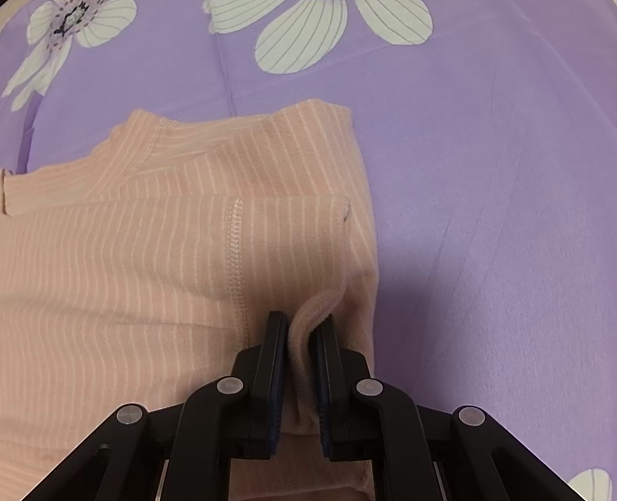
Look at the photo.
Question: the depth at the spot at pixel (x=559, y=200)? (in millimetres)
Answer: 128mm, roughly.

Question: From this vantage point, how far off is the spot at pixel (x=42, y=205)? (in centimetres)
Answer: I'd estimate 15cm.

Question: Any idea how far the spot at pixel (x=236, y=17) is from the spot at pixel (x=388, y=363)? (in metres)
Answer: Somewhere around 0.25m.

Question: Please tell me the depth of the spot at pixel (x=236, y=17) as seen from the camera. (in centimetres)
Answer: Approximately 20cm.

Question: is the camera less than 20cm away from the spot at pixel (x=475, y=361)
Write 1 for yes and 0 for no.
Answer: 1

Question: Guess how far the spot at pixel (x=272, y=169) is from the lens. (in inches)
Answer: The camera is 5in from the spot at pixel (x=272, y=169).

